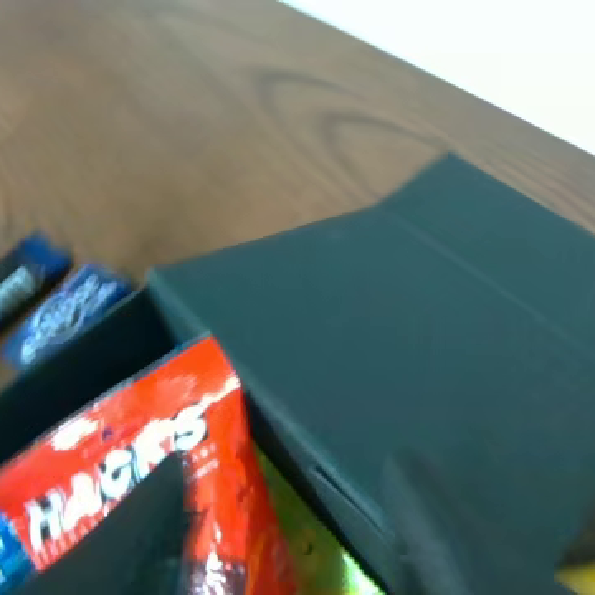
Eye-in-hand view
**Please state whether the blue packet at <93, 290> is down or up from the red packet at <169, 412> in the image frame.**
up

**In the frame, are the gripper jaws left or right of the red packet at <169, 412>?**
right

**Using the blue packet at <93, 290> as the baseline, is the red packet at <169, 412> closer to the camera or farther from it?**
closer

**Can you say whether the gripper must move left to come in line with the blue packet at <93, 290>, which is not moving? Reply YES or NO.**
YES

